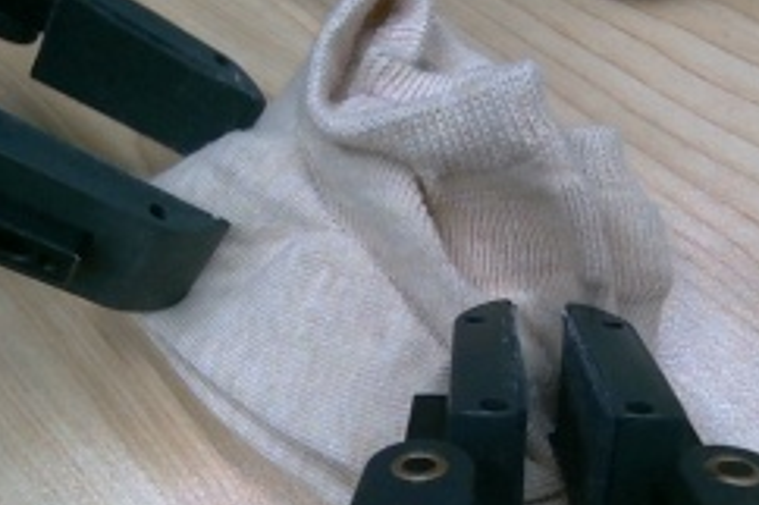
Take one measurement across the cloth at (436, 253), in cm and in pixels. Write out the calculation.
True span ~ 6.5 cm
Edges: (267, 455), (550, 119)
Span in pixels = sqrt((550 - 267)**2 + (455 - 119)**2) = 439 px
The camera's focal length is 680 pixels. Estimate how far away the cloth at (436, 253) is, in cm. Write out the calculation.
Distance = focal length * true span / span in pixels = 680 * 6.5 / 439 = 10.1 cm
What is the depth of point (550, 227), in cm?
9.4
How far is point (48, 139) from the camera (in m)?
0.100
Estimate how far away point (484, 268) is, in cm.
10.0
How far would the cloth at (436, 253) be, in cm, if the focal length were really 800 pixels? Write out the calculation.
Distance = focal length * true span / span in pixels = 800 * 6.5 / 439 = 11.8 cm
